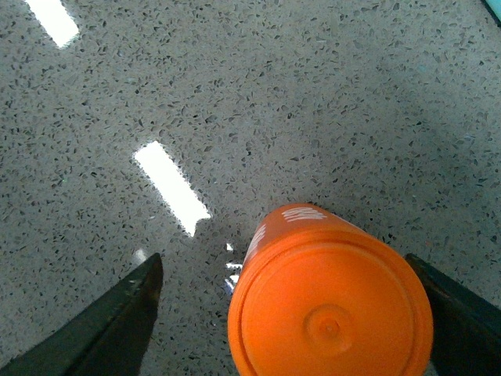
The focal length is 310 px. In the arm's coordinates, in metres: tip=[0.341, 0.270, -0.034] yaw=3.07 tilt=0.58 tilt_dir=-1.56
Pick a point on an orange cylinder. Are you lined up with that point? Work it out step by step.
Orange cylinder: at (327, 301)
Spot straight below the gripper: (275, 261)
Offset right in the picture ≈ 0.010 m
Offset up in the picture ≈ -0.002 m
Picture right, in the arm's axes = (cos(yaw), sin(yaw)) = (cos(3.07), sin(3.07)) = (-0.997, 0.072)
Picture up, in the arm's axes = (-sin(yaw), cos(yaw)) = (-0.072, -0.997)
Move = offset right * picture right + offset up * picture up = 0.010 * (-0.997, 0.072) + (-0.002) * (-0.072, -0.997) = (-0.010, 0.003) m
Target = tip + move = (0.341, 0.270) + (-0.010, 0.003) = (0.331, 0.273) m
Distance to move = sqrt((-0.010)^2 + 0.003^2) = 0.010 m
Lined up (within 0.02 m)? 0.010 < 0.02, so yes
